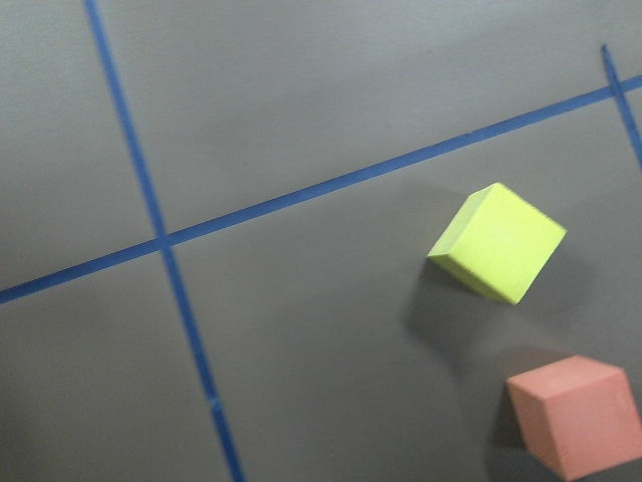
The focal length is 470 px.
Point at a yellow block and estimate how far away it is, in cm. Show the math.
Position in the image: (496, 245)
Edges: (456, 215), (537, 272)
Size in pixels = √((537 - 456)² + (272 - 215)²) = 99 px
True size ≈ 7.4 cm
Depth = focal length · true size / size in pixels = 470 · 7.4 / 99 = 35.1 cm
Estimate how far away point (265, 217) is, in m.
0.381
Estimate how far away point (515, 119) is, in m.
0.392
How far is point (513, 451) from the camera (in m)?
0.374
